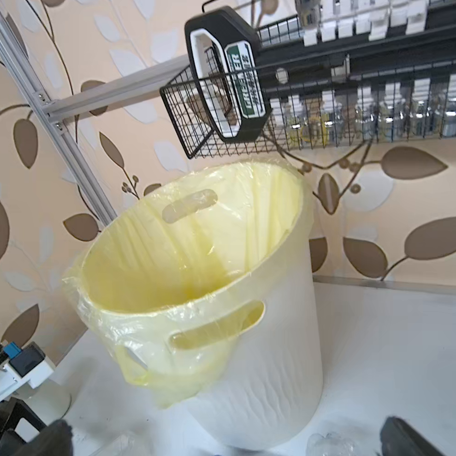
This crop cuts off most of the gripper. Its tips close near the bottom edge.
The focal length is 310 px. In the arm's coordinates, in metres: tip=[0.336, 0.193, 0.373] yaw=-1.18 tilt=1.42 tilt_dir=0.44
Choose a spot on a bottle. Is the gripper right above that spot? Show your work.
Bottle: pixel (331, 453)
Where the gripper would land: below the picture
Error right in the picture: about 0.026 m
Error up in the picture: about 0.123 m
Picture right, in the arm's axes = (cos(yaw), sin(yaw)) = (cos(-1.18), sin(-1.18)) = (0.381, -0.925)
Picture up, in the arm's axes = (-sin(yaw), cos(yaw)) = (0.925, 0.381)
Move = error right * picture right + error up * picture up = 0.026 * (0.381, -0.925) + 0.123 * (0.925, 0.381) = (0.124, 0.023) m
Goal = tip + move = (0.336, 0.193) + (0.124, 0.023) = (0.460, 0.216) m
Length of the move = sqrt(0.124^2 + 0.023^2) = 0.126 m
Lined up (within 0.02 m)? 0.126 >= 0.02, so no
